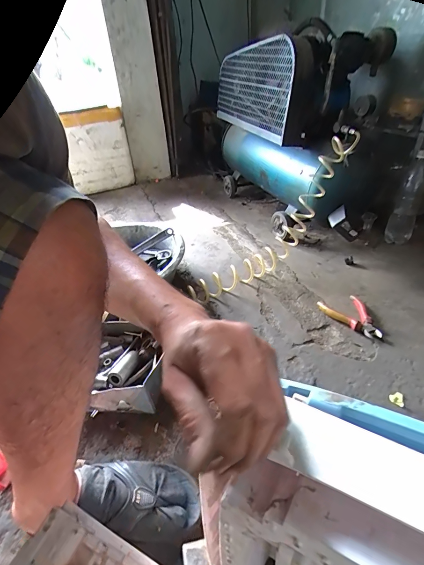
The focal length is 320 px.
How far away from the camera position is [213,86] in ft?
5.783

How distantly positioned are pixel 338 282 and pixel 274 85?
652 mm

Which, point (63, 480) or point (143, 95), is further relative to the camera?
point (143, 95)

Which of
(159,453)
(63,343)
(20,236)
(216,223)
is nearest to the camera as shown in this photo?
(20,236)

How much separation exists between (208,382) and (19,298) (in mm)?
142

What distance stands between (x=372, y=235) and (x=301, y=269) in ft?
1.169

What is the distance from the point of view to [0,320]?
226 mm

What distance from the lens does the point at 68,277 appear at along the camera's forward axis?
0.746 feet

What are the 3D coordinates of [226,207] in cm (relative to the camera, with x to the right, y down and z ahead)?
(6.6, -34.7, 148.9)

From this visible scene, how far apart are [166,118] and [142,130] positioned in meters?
0.158

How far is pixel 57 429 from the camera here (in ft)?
1.097

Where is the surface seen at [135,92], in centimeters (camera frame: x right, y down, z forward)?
(-36.6, -90.2, 152.3)

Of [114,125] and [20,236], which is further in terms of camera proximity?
[114,125]

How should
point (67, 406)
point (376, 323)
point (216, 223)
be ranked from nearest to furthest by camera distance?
point (67, 406)
point (376, 323)
point (216, 223)

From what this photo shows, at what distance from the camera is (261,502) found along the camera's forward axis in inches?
10.31

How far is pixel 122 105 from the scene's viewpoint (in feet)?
5.057

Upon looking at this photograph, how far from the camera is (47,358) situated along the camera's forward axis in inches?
10.17

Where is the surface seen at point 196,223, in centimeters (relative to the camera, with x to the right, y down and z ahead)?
(-6.7, -24.9, 135.9)

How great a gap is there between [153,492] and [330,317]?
0.584m

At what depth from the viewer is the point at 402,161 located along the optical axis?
3.812 feet

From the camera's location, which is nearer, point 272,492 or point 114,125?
point 272,492

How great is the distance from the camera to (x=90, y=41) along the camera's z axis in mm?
1446

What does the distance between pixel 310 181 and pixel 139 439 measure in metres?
0.855
